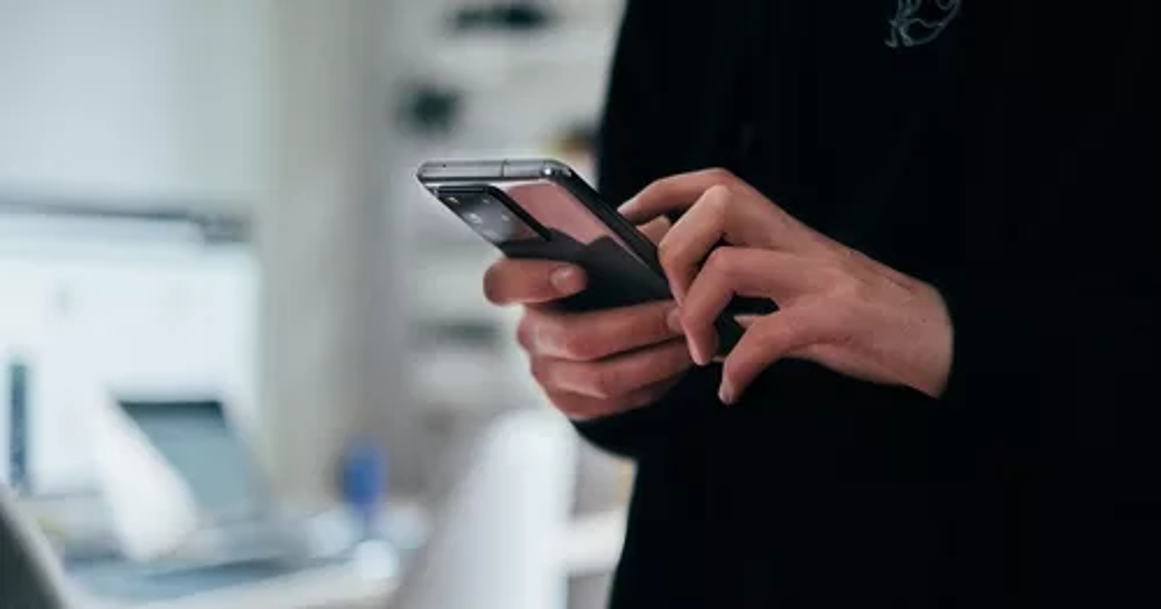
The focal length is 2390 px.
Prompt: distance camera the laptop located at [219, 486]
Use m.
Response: 2.801

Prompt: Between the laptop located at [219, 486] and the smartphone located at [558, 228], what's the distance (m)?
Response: 1.787

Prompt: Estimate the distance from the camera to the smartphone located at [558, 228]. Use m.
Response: 1.080

